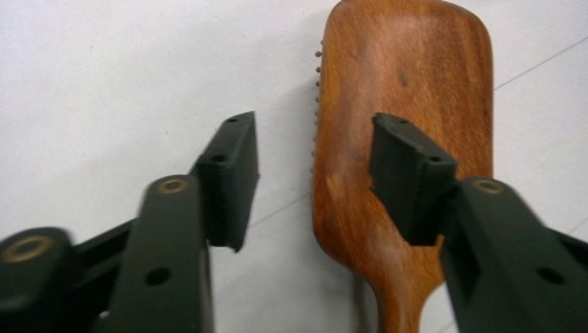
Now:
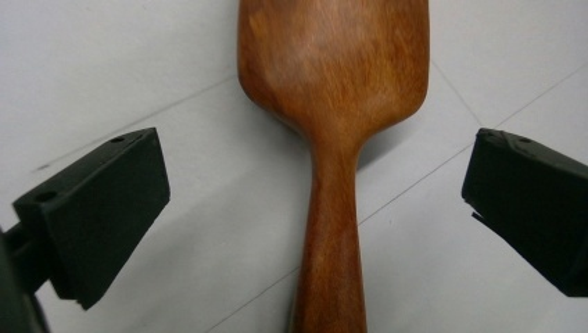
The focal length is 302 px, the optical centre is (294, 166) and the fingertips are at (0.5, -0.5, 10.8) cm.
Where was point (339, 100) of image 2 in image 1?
[409, 264]
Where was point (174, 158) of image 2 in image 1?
[245, 285]
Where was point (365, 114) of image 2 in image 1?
[433, 276]
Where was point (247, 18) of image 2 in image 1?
[324, 178]
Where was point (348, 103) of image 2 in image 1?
[418, 266]
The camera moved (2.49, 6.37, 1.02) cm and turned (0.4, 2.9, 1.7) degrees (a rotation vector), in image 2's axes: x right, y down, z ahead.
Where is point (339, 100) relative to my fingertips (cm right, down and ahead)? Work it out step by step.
Match in image 1: (409, 264)
Lens distortion: small
Without the rotation = (409, 264) rotated by (-0.4, -2.9, -1.7) degrees = (395, 261)
Parallax in y = 261 − 100 = 161 px
Pixels from centre = 261 − 166 = 95 px
Depth = (focal length × move down − pixels from centre × move ahead) / parallax = (302 × 6.37 − 95 × 1.02) / 161 = (1923.74 − 96.9) / 161 = 1826.84 / 161 = 11.3 cm
Right of the camera = (x − centre x) × depth / focal length = (339 − 294) × 11.3 / 302 = 1.7 cm
Down from the camera = (y − centre y) × depth / focal length = (100 − 166) × 11.3 / 302 = -2.5 cm
From the fingertips = (right, down, depth) − fingertips = (1.7, -2.5, 11.3) − (0.5, -0.5, 10.8) = (1.2, -2.0, 0.5) cm
If I closed now, would that point be between the fingertips? maybe
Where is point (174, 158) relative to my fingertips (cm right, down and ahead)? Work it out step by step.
Match in image 1: (245, 285)
Lens distortion: small
Without the rotation = (245, 285) rotated by (-0.4, -2.9, -1.7) degrees = (233, 290)
Parallax in y = 290 − 158 = 132 px
Pixels from centre = 290 − 166 = 124 px
Depth = (focal length × move down − pixels from centre × move ahead) / parallax = (302 × 6.37 − 124 × 1.02) / 132 = (1923.74 − 126.48) / 132 = 1797.26 / 132 = 13.6 cm
Right of the camera = (x − centre x) × depth / focal length = (174 − 294) × 13.6 / 302 = -5.4 cm
Down from the camera = (y − centre y) × depth / focal length = (158 − 166) × 13.6 / 302 = -0.4 cm
From the fingertips = (right, down, depth) − fingertips = (-5.4, -0.4, 13.6) − (0.5, -0.5, 10.8) = (-5.9, 0.1, 2.8) cm
If I closed now, would that point be between the fingertips? no
